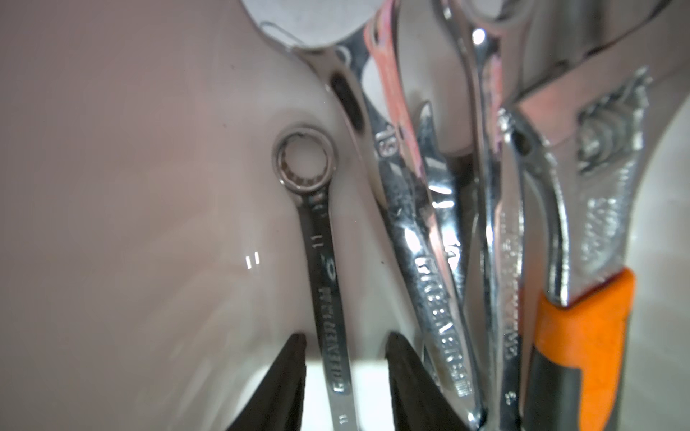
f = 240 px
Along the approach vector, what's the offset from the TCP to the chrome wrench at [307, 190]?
0.9 cm.
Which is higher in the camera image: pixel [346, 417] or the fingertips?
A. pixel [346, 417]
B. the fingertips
B.
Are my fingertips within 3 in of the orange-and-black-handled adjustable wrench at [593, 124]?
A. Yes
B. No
B.
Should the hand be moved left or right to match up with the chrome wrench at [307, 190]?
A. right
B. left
B.
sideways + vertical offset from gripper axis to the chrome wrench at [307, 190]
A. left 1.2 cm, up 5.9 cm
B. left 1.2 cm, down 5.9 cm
A.
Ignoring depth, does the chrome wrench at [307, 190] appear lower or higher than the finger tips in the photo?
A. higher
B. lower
A.
